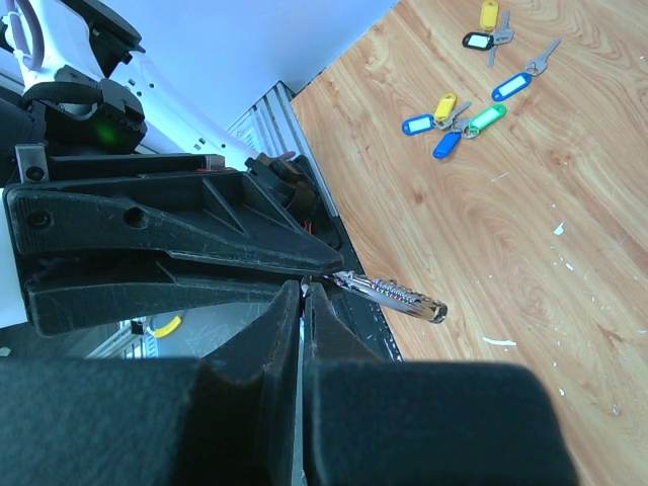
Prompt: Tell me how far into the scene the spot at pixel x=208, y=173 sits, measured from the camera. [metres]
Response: Approx. 0.187 meters.

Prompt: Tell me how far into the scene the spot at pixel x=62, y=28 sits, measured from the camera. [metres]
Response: Approx. 0.356 meters.

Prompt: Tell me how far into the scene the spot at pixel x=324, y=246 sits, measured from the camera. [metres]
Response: Approx. 0.165 meters.

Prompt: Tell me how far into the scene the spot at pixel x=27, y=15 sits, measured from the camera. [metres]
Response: Approx. 0.356 meters.

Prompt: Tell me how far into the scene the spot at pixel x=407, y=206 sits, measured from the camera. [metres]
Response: Approx. 0.542 meters.

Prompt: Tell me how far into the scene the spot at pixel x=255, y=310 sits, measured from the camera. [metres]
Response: Approx. 0.648 meters.

